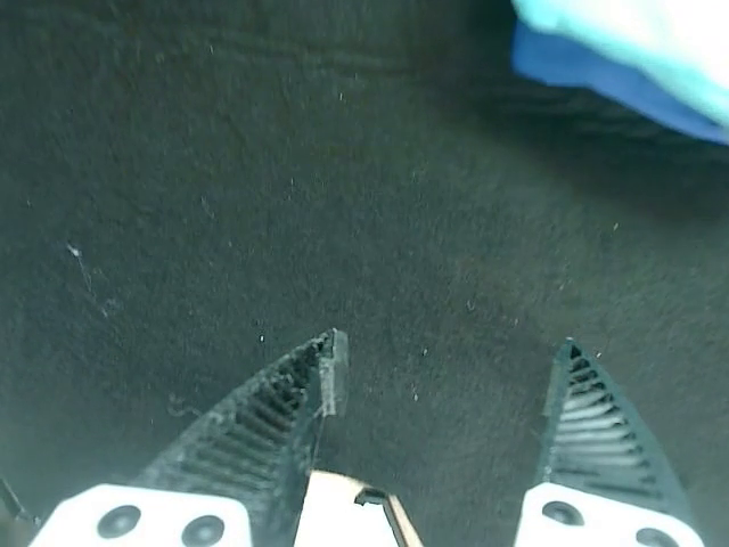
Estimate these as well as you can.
[request] Range to point 363,349? Answer in a sentence.
[reply] The camera is 26.6 centimeters from point 363,349.
[request] checking depth order, point 576,213 or point 64,494 nearer the camera? Tell me briefly.
[reply] point 576,213
[request] What's the distance from my viewpoint to point 542,148? Tell me briefly.
[reply] About 24.1 centimeters.
[request] What depth would a depth sensor at the camera report for point 691,366? Tell me briefly.
[reply] 26.4 centimeters.
[request] Need to know if point 87,213 is further from the camera than point 46,498. True or false?
[reply] false
[request] For the log: distance between point 363,349 and point 64,494? Tell me briefly.
[reply] About 19.1 centimeters apart.
[request] Length of the straight line joining point 542,148 and point 691,366? Answer in a sentence.
[reply] My estimate is 13.7 centimeters.
